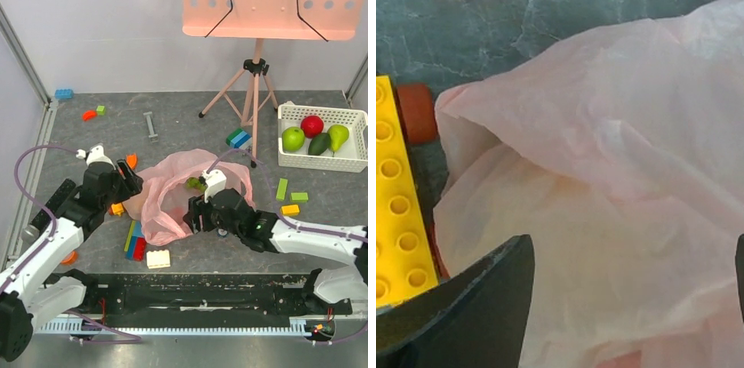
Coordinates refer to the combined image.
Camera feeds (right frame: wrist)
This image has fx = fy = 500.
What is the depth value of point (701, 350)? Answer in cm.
18.0 cm
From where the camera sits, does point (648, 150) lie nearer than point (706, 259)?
No
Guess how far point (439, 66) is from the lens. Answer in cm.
25.8 cm
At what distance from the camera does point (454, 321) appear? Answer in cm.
9.0 cm
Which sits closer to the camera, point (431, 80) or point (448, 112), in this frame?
Point (448, 112)
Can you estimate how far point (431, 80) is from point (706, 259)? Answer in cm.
16.8 cm
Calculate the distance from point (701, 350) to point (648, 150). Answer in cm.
7.8 cm
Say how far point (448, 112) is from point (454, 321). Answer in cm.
13.6 cm
